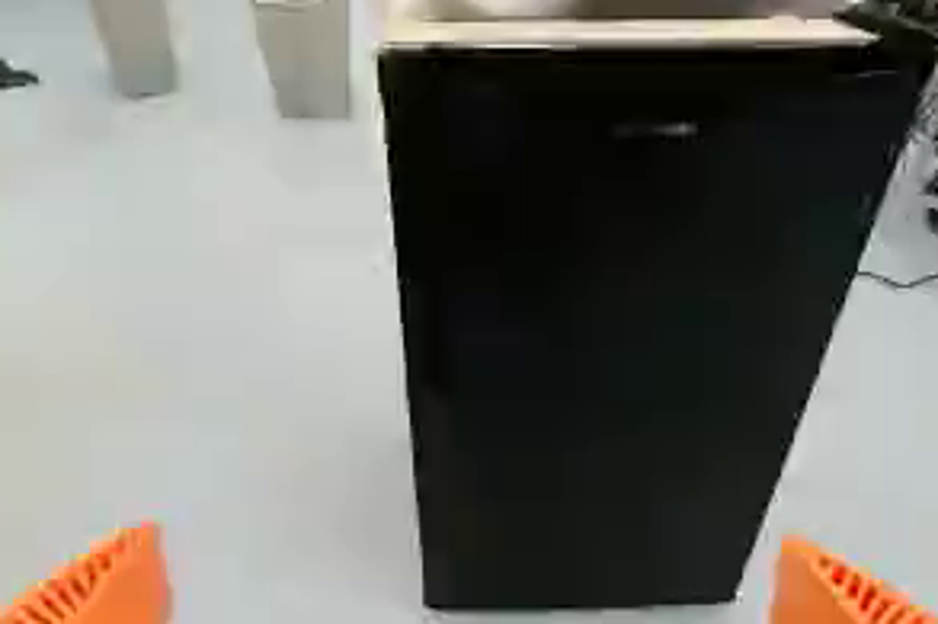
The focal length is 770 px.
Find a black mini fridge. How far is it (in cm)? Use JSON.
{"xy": [645, 139], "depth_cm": 66.5}
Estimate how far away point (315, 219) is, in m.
1.994
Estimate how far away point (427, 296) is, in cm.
77.1
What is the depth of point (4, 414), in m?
1.433
